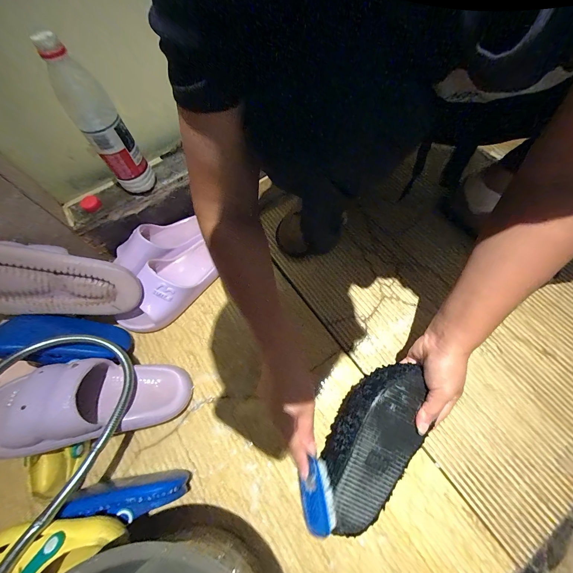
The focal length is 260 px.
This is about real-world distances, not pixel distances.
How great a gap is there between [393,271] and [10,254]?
0.633 m

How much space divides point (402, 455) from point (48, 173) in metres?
0.730

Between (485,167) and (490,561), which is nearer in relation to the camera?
(490,561)

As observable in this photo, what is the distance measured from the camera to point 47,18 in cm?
31.4

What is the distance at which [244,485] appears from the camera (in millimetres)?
395

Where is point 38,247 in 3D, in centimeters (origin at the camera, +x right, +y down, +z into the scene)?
(-39.2, -6.2, 41.7)

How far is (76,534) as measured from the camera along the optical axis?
29.5 cm

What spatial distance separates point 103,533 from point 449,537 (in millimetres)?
441

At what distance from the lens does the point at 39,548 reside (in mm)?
290

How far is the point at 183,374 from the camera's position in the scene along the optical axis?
0.441 metres

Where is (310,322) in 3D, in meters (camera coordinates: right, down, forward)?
(0.046, 0.067, 0.494)

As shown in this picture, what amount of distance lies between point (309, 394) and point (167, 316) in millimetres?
287

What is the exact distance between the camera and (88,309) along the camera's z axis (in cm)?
44.0

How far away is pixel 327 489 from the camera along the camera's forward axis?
0.338 m

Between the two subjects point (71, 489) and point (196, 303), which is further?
point (196, 303)

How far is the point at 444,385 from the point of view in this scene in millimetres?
335

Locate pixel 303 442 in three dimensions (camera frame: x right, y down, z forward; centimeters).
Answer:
(2.2, 20.4, 34.4)

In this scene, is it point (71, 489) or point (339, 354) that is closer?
point (71, 489)

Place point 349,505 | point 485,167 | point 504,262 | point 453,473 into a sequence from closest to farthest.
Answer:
point 504,262, point 349,505, point 453,473, point 485,167

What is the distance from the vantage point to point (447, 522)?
368 millimetres

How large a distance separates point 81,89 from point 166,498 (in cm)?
56.1

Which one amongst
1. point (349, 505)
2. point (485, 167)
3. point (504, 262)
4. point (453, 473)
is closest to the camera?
point (504, 262)

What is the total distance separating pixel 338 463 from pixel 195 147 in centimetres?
41.4
